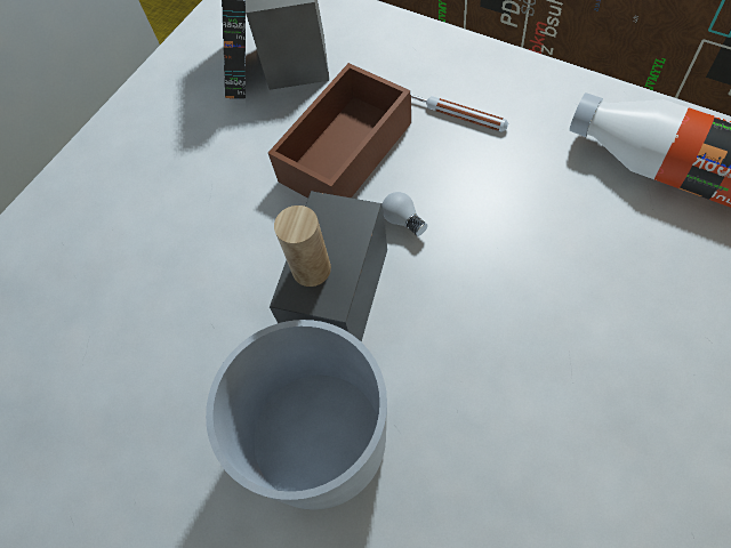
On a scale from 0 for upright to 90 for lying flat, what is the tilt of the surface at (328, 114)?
about 1°
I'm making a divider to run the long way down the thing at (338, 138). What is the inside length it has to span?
about 9.7 cm
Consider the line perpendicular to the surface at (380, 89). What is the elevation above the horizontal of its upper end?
about 1°
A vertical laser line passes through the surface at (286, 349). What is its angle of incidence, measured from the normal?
about 86°
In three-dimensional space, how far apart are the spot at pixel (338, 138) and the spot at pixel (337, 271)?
about 16.5 cm
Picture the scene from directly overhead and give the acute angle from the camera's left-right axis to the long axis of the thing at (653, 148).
about 30°
